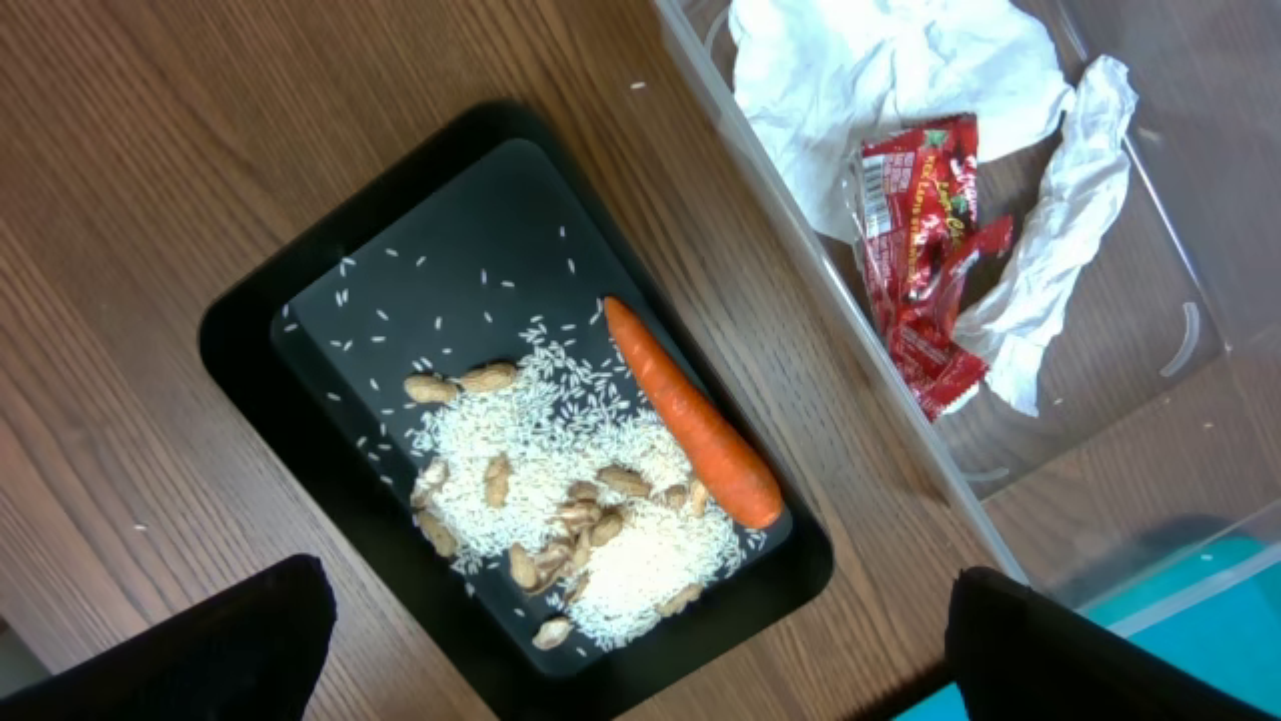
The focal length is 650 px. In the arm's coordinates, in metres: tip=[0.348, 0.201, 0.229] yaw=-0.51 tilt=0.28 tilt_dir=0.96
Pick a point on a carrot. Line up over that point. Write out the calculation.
Carrot: at (731, 469)
Spot straight below the gripper: (628, 349)
Offset right in the image ≈ 0.050 m
Offset up in the image ≈ -0.056 m
Image right, in the arm's axes = (cos(yaw), sin(yaw)) = (cos(-0.51), sin(-0.51)) = (0.873, -0.488)
Image up, in the arm's axes = (-sin(yaw), cos(yaw)) = (0.488, 0.873)
Move = offset right × image right + offset up × image up = 0.050 × (0.873, -0.488) + (-0.056) × (0.488, 0.873) = (0.016, -0.073) m
Target = tip + move = (0.348, 0.201) + (0.016, -0.073) = (0.364, 0.128) m
Length of the move = √(0.016² + (-0.073)²) = 0.075 m
Lined up already (within 0.02 m)? 0.075 ≥ 0.02, so no
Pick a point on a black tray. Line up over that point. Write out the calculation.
Black tray: at (469, 209)
Spot straight below the gripper: (628, 349)
Offset right in the image ≈ -0.077 m
Offset up in the image ≈ 0.066 m
Image right, in the arm's axes = (cos(yaw), sin(yaw)) = (cos(-0.51), sin(-0.51)) = (0.873, -0.488)
Image up, in the arm's axes = (-sin(yaw), cos(yaw)) = (0.488, 0.873)
Move = offset right × image right + offset up × image up = -0.077 × (0.873, -0.488) + 0.066 × (0.488, 0.873) = (-0.035, 0.095) m
Target = tip + move = (0.348, 0.201) + (-0.035, 0.095) = (0.313, 0.296) m
Length of the move = √((-0.035)² + 0.095²) = 0.101 m
Lined up already (within 0.02 m)? 0.101 ≥ 0.02, so no
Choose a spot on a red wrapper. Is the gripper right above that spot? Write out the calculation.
Red wrapper: at (927, 241)
Spot straight below the gripper: (628, 349)
Offset right in the image ≈ 0.135 m
Offset up in the image ≈ 0.054 m
Image right, in the arm's axes = (cos(yaw), sin(yaw)) = (cos(-0.51), sin(-0.51)) = (0.873, -0.488)
Image up, in the arm's axes = (-sin(yaw), cos(yaw)) = (0.488, 0.873)
Move = offset right × image right + offset up × image up = 0.135 × (0.873, -0.488) + 0.054 × (0.488, 0.873) = (0.144, -0.019) m
Target = tip + move = (0.348, 0.201) + (0.144, -0.019) = (0.492, 0.182) m
Length of the move = √(0.144² + (-0.019)²) = 0.145 m
Lined up (within 0.02 m)? 0.145 ≥ 0.02, so no
